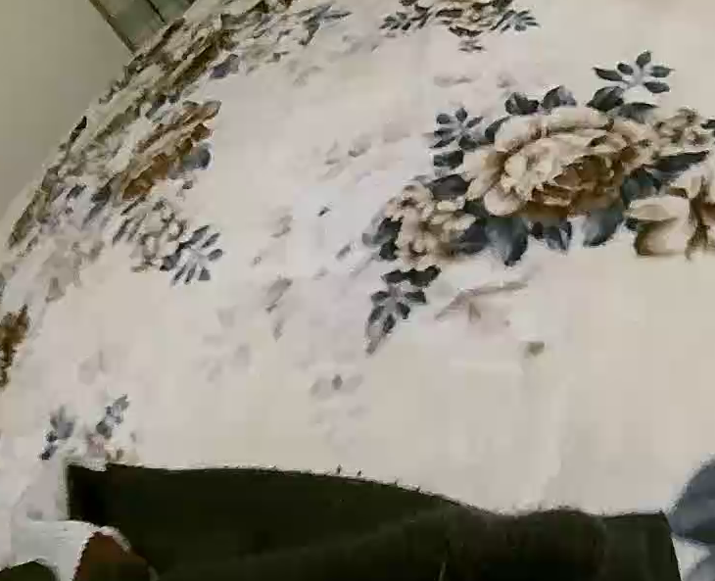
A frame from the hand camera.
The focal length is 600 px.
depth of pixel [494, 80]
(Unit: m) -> 0.480
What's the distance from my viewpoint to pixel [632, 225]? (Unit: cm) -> 31.7
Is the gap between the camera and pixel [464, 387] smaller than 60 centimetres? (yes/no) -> yes
